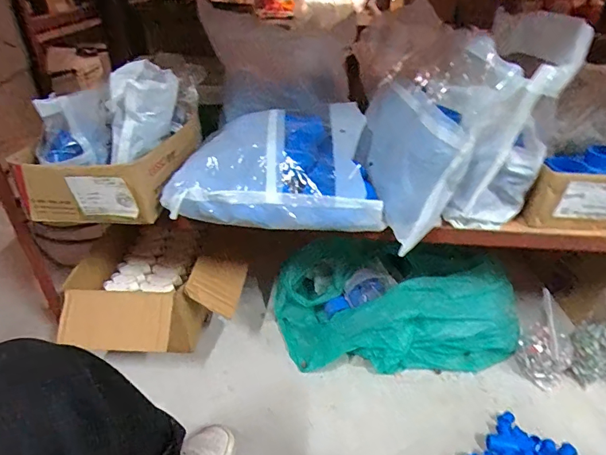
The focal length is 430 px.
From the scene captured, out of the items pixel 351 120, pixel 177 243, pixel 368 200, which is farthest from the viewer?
pixel 177 243

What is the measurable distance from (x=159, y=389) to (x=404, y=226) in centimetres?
50.7

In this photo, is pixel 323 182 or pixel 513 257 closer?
pixel 323 182

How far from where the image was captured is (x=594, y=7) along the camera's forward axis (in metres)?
2.022

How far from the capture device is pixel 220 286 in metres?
0.823

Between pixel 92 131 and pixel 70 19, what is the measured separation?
779mm

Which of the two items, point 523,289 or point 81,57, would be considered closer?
point 523,289

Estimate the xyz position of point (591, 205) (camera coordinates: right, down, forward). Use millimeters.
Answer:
(430, -32, 636)

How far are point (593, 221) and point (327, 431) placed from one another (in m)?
0.543

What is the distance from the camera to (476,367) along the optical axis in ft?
2.776

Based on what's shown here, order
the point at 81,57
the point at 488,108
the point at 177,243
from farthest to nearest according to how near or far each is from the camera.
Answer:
the point at 81,57 → the point at 177,243 → the point at 488,108

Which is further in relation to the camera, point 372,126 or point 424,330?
point 424,330

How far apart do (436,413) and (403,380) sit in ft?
0.275

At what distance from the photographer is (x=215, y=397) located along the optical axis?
2.479 ft

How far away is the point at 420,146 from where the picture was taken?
598 millimetres

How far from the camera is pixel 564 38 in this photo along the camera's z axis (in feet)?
2.042

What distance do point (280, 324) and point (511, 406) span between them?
1.545ft

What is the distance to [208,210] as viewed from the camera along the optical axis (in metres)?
0.618

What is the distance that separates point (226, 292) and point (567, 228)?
0.591 meters

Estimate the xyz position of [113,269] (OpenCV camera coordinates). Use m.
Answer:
(-0.407, 0.091, 0.921)

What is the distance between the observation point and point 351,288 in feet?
3.009

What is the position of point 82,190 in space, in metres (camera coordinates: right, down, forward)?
(-0.303, -0.051, 0.589)

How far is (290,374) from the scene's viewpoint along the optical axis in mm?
819
